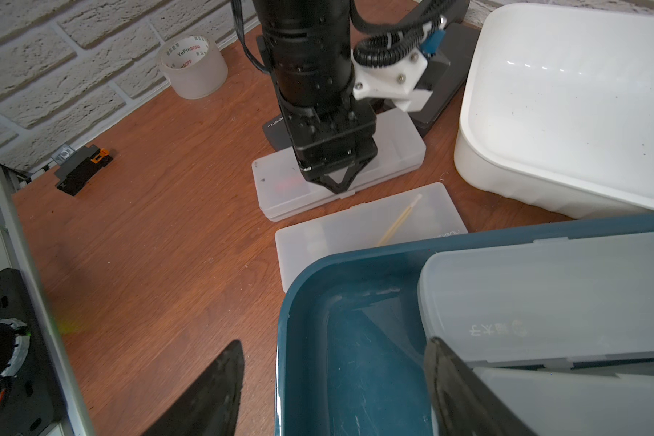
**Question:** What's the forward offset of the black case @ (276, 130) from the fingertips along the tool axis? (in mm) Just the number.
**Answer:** 292

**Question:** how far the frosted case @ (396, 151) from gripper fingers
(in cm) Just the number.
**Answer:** 24.4

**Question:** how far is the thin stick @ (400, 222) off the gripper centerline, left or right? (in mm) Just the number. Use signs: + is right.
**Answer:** 68

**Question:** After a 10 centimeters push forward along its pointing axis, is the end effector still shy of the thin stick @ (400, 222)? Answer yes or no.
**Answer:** Yes.

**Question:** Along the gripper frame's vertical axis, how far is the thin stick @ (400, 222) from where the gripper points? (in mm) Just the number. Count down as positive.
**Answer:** 41

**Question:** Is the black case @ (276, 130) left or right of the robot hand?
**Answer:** left

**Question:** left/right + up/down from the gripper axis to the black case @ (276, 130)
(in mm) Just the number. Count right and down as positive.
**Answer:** (-88, -32)

